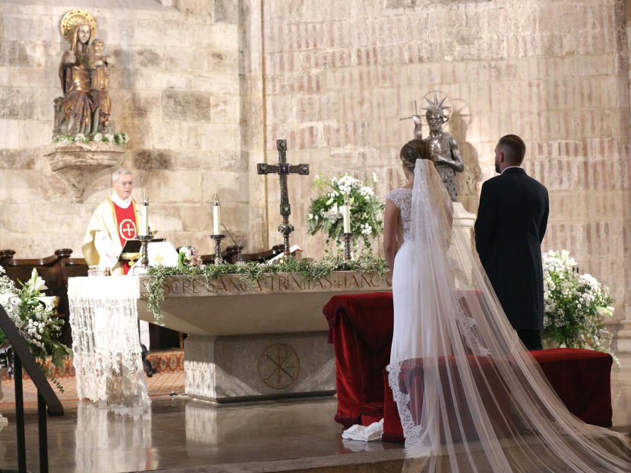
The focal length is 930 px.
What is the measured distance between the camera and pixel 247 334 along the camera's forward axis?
277 inches

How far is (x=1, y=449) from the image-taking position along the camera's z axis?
17.1ft

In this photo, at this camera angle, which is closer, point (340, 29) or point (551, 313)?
point (551, 313)

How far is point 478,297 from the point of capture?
474 cm

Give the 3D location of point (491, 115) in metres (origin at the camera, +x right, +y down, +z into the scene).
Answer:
(2.20, -1.51, 11.60)

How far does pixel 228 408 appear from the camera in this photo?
263 inches

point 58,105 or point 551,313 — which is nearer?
point 551,313

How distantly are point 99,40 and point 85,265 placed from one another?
117 inches

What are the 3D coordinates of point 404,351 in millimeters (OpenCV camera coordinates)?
(462, 594, 4804)

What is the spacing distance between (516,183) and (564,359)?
1017 mm

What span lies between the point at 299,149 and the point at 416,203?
7196 mm

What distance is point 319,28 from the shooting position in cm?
1199

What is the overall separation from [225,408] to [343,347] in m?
1.53

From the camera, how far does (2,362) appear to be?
621 centimetres

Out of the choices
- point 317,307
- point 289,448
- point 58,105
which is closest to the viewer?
point 289,448

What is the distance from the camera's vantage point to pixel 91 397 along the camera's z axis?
22.9 feet

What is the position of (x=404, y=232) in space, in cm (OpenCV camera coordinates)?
(48, -2, 499)

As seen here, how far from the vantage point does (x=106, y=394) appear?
22.7 feet

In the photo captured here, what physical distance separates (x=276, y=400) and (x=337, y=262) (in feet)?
3.92

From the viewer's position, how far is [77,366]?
701 cm

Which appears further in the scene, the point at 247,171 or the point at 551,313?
the point at 247,171

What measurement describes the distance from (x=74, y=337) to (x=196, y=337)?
92 cm

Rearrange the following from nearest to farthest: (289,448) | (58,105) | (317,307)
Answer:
(289,448)
(317,307)
(58,105)
